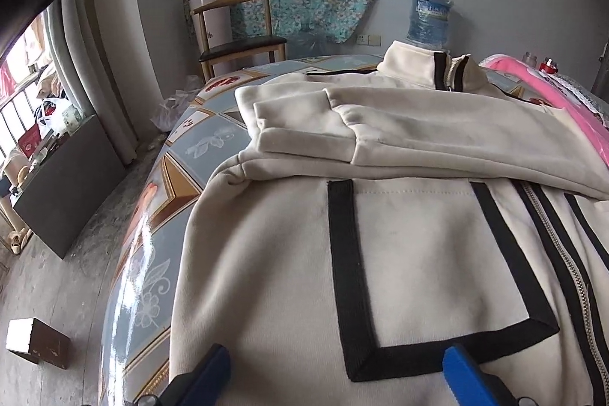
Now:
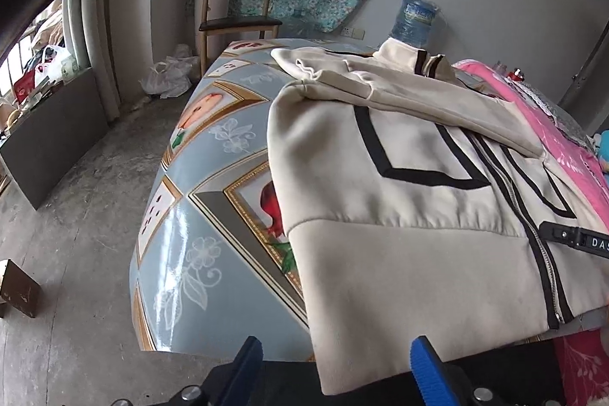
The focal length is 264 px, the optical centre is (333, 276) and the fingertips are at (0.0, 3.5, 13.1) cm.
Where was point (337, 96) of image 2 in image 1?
[298, 170]
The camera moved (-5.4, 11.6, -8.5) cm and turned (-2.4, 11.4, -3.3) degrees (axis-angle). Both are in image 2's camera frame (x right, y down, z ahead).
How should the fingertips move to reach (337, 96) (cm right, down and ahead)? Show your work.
Match in image 1: (298, 170)
Lens distortion: large, but it has little effect on this depth
Without the rotation = (298, 170) rotated by (2.4, -11.4, 3.3) degrees = (248, 148)
Disparity in x = 248 - 337 = -89 px
Pixels from centre = 248 - 333 = -85 px
Depth = (focal length · move right - pixels from centre · move ahead) / disparity = (264 · (-5.4) - (-85) · (-8.5)) / (-89) = (-1425.6 - 722.5) / (-89) = -2148.1 / (-89) = 24.1 cm
Right of the camera ≈ 0.5 cm
Down from the camera ≈ -19.8 cm
From the fingertips = (right, down, depth) - fingertips = (0.5, -19.8, 24.1) - (0.0, 3.5, 13.1) = (0.5, -23.3, 11.0) cm
Between the fingers? no
